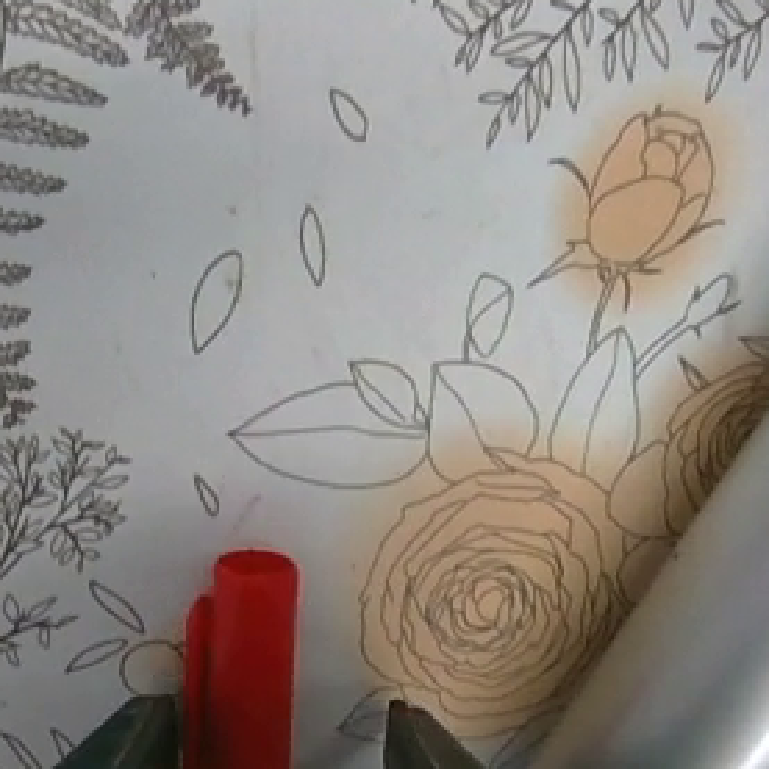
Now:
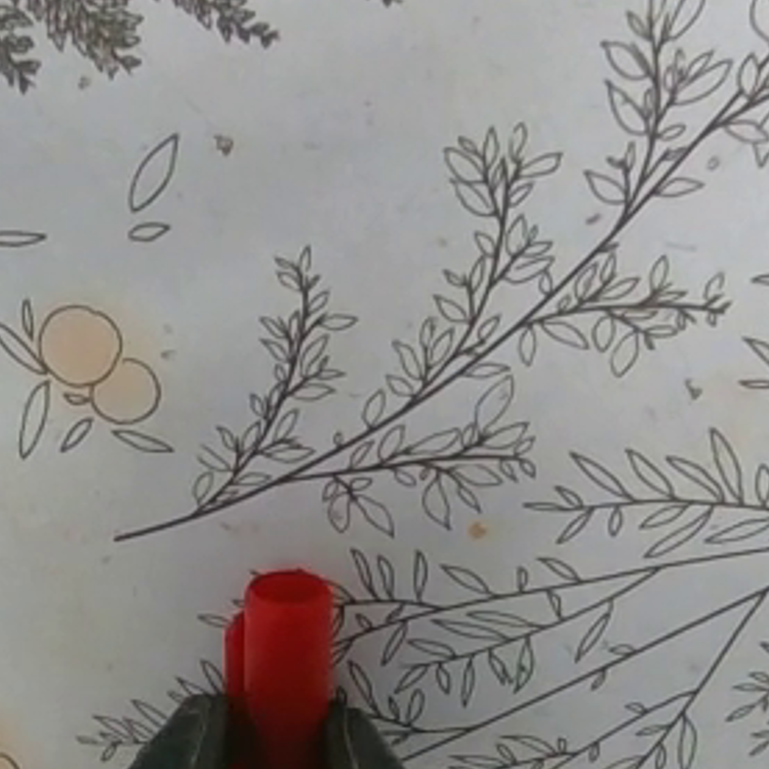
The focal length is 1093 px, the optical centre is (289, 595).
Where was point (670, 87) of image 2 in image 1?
out of view
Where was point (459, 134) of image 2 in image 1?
out of view
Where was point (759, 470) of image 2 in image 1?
out of view
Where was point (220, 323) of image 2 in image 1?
out of view
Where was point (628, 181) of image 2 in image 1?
out of view
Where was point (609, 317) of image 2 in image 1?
out of view
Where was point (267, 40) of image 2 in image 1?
out of view
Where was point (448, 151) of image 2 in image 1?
out of view
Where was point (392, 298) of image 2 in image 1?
out of view
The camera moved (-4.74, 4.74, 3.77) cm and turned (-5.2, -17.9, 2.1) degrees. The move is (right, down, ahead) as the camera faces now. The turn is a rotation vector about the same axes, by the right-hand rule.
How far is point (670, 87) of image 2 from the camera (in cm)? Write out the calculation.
In image 1: out of view, so can't triangulate
Depth ≈ 11.2 cm
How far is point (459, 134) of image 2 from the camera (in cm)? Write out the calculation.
In image 1: out of view, so can't triangulate
Depth ≈ 11.6 cm
